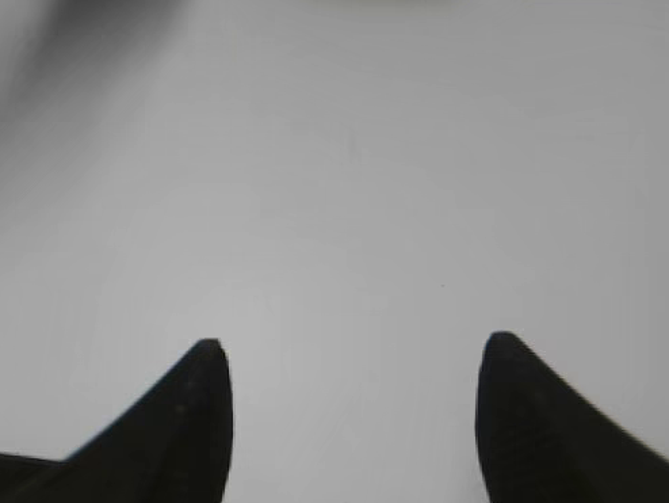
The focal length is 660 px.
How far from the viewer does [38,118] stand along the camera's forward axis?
17.51 inches

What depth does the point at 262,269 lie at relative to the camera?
380 millimetres

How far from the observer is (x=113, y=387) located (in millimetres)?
352

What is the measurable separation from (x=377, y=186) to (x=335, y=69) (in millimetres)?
99

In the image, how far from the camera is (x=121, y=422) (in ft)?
0.30

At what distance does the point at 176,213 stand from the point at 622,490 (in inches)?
14.06

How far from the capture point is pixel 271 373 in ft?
1.15

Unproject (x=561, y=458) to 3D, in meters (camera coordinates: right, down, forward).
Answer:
(0.027, 0.025, 0.080)

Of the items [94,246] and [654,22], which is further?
[654,22]

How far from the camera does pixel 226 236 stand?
15.45 inches

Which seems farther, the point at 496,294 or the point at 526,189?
the point at 526,189

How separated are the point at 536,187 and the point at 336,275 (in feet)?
0.43

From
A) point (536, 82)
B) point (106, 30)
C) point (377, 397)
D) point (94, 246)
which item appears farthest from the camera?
point (106, 30)

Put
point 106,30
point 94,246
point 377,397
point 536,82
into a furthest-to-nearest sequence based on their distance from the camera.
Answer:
1. point 106,30
2. point 536,82
3. point 94,246
4. point 377,397

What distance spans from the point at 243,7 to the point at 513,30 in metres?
0.19

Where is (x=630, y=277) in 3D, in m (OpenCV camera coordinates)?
(0.164, 0.014, 0.363)

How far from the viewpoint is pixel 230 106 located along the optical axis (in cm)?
44.0

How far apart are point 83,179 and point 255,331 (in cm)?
15.2

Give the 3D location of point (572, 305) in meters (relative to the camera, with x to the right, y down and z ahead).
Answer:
(0.129, 0.029, 0.357)

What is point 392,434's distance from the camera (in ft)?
1.08

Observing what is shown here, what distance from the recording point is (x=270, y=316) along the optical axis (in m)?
0.37

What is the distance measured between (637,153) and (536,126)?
0.204 feet

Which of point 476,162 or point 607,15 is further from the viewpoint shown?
point 607,15
